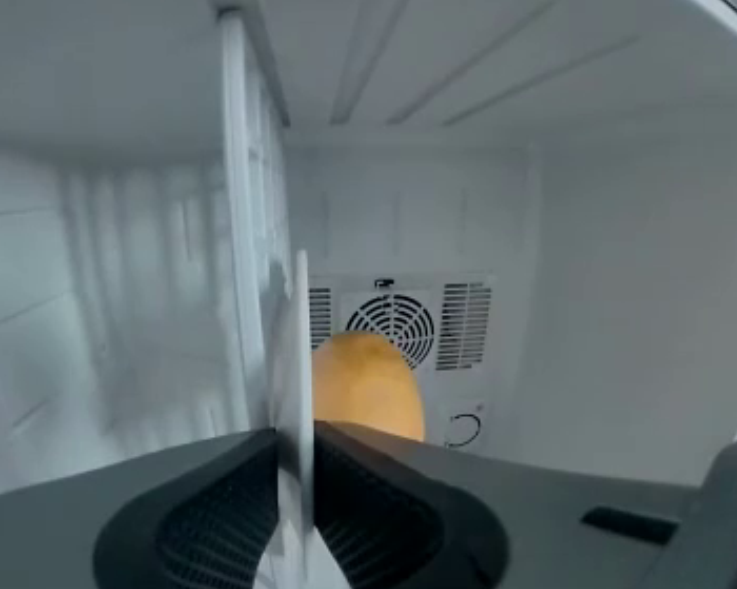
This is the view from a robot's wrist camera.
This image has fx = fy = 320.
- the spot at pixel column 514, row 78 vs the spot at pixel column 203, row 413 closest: the spot at pixel column 514, row 78
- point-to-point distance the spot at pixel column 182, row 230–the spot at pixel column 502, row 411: 35.1 cm
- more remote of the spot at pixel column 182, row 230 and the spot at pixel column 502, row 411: the spot at pixel column 502, row 411
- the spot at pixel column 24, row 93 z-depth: 5.9 cm
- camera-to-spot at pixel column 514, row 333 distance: 30.1 cm
